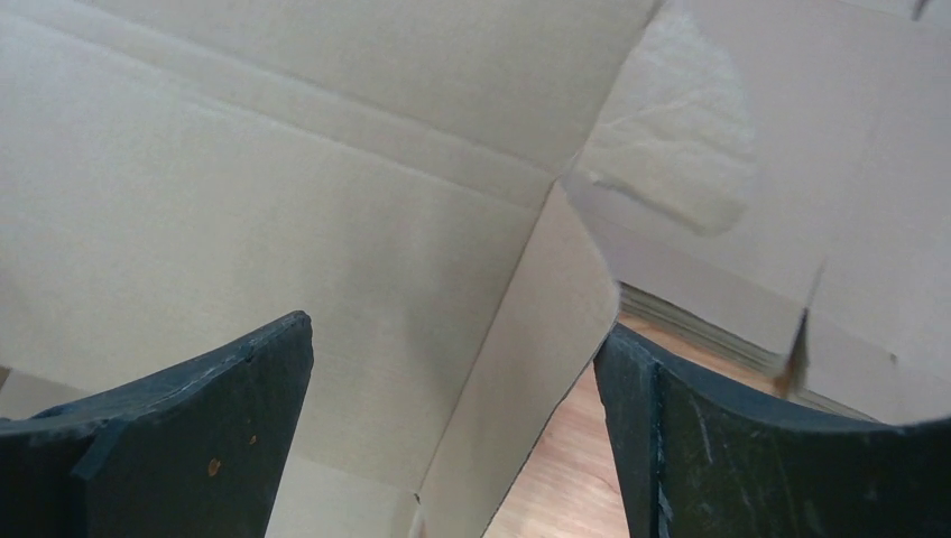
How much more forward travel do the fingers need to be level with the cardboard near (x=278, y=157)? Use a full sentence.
Counting only the direction the gripper points, the cardboard near (x=278, y=157) is ahead of the jaw tips by 0.061 m.
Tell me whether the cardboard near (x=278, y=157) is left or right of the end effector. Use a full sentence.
Aligning the TCP with the cardboard near (x=278, y=157) requires a shift to the left.
